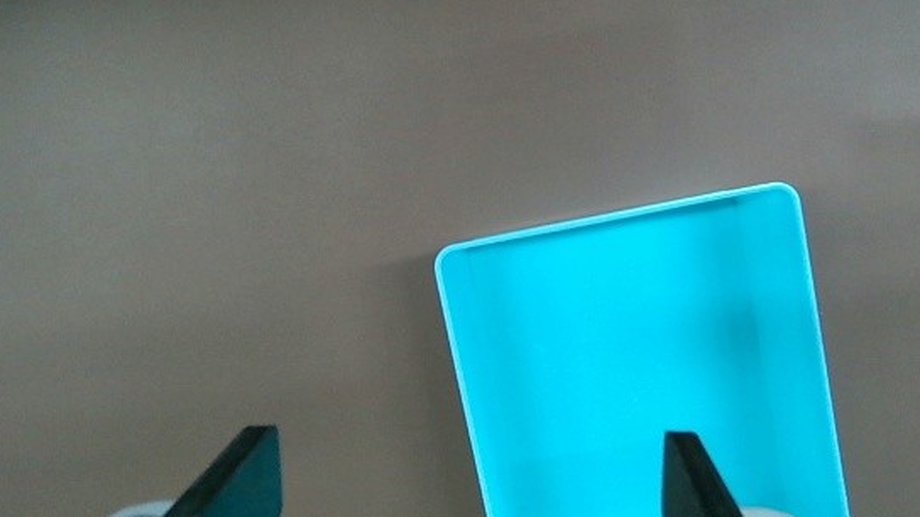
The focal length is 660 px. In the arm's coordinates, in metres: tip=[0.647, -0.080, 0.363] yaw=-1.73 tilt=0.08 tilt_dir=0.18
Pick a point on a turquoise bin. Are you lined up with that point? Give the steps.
Turquoise bin: at (618, 222)
Spot straight below the gripper: (514, 262)
Gap right in the image ≈ 0.083 m
Gap up in the image ≈ 0.033 m
Image right, in the arm's axes = (cos(yaw), sin(yaw)) = (cos(-1.73), sin(-1.73)) = (-0.159, -0.987)
Image up, in the arm's axes = (-sin(yaw), cos(yaw)) = (0.987, -0.159)
Move = gap right * image right + gap up * image up = 0.083 * (-0.159, -0.987) + 0.033 * (0.987, -0.159) = (0.019, -0.087) m
Goal = tip + move = (0.647, -0.080) + (0.019, -0.087) = (0.666, -0.167) m
Length of the move = sqrt(0.019^2 + (-0.087)^2) = 0.089 m
Lined up (within 0.02 m)? 0.089 >= 0.02, so no
